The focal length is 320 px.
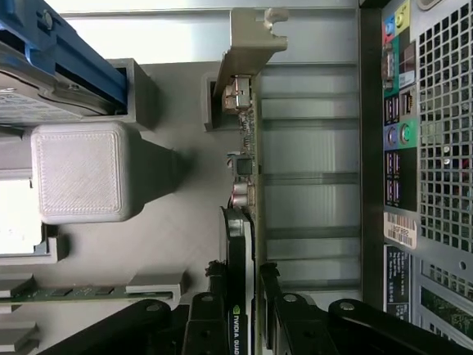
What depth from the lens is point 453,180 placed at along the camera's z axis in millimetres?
155

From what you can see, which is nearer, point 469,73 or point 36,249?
point 469,73

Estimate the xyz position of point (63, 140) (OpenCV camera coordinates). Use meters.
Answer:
(-0.048, -0.010, 0.088)

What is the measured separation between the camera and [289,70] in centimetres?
23.6

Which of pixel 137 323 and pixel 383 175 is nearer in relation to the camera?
pixel 137 323

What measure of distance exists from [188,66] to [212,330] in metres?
0.189

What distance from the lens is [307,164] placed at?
23.9cm

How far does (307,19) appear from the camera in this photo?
234 millimetres

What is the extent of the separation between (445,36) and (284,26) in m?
0.109

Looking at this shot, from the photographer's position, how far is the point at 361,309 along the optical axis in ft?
0.330

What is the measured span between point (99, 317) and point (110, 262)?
4.3cm

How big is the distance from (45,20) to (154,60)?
0.440 ft

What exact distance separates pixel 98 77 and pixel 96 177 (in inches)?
3.23

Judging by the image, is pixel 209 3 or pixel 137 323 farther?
pixel 209 3

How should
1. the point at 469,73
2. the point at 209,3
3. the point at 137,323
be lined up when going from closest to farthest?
the point at 137,323
the point at 469,73
the point at 209,3

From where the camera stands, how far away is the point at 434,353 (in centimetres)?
8.0

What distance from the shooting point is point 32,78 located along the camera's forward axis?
4.47 inches

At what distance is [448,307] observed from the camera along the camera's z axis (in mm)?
187

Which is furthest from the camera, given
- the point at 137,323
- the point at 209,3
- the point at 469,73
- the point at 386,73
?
the point at 209,3

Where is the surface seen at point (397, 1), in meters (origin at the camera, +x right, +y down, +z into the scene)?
(0.099, -0.108, 0.197)

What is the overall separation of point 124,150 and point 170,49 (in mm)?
166

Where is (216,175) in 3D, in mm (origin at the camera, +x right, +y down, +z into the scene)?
(-14, -1, 233)

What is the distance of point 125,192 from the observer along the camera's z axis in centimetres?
9.1
